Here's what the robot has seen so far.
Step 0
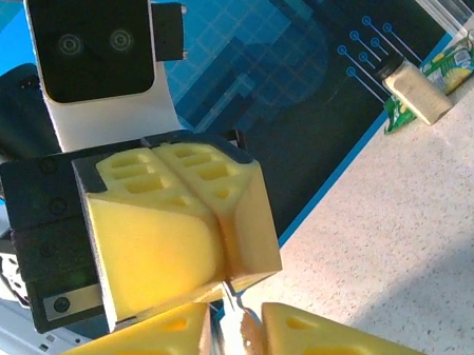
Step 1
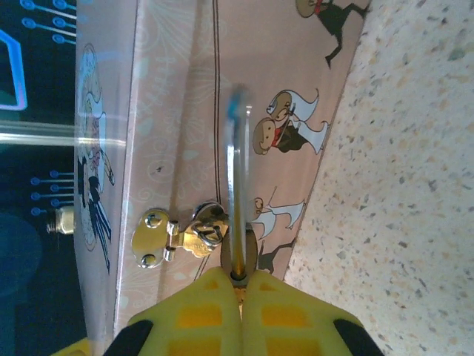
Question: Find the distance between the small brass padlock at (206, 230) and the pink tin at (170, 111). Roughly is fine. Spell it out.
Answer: Four centimetres

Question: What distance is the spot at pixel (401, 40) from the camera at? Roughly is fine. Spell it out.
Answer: Ten centimetres

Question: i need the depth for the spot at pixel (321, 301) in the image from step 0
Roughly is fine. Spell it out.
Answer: Forty-nine centimetres

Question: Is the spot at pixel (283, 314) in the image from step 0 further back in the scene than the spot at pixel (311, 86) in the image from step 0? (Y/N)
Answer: N

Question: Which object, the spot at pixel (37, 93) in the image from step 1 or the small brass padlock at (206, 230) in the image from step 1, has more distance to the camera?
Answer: The spot at pixel (37, 93) in the image from step 1

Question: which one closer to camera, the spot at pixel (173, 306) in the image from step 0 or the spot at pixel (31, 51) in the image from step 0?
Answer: The spot at pixel (173, 306) in the image from step 0

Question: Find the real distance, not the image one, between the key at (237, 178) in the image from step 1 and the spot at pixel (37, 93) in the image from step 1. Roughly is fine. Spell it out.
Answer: Sixty-nine centimetres

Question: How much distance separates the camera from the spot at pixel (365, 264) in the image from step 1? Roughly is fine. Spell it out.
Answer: Eleven centimetres

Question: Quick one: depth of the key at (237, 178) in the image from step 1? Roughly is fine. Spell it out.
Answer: Eight centimetres

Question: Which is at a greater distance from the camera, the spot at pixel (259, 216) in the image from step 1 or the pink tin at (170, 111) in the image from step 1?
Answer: The spot at pixel (259, 216) in the image from step 1

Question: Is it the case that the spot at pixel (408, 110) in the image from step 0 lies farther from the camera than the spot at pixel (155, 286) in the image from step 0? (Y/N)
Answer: Y

